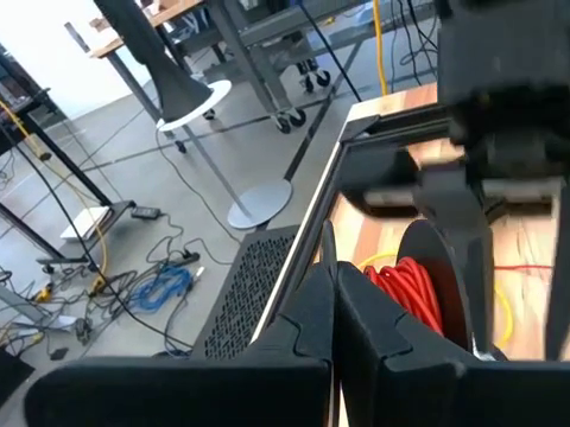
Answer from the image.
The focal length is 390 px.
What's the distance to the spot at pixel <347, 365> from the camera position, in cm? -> about 8.0 centimetres
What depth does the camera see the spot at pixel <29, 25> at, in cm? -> about 465.3 centimetres
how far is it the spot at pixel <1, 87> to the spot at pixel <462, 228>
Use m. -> about 2.567 metres
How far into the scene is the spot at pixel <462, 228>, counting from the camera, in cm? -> about 18.0 centimetres
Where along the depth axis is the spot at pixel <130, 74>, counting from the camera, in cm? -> about 303.3 centimetres
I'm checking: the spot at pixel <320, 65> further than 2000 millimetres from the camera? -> yes
